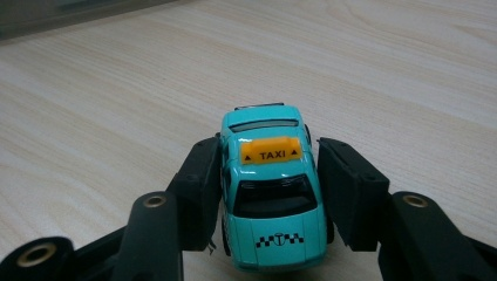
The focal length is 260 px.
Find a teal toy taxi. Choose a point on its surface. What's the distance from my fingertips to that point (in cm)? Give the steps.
Where the fingertips would meet: pixel (268, 155), depth ≈ 11.2 cm
Teal toy taxi: pixel (274, 237), depth ≈ 7.4 cm
Ahead = object depth − fingertip depth = 7.4 − 11.2 = -3.8 cm
Right of the fingertips ≈ -0.1 cm
Down from the fingertips ≈ 2.2 cm
Distance = √(ahead² + right² + down²) = √((-3.8)² + (-0.1)² + 2.2²) = 4.4 cm
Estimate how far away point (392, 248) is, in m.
0.065
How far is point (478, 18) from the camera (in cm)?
16.0
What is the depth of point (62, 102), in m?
0.145
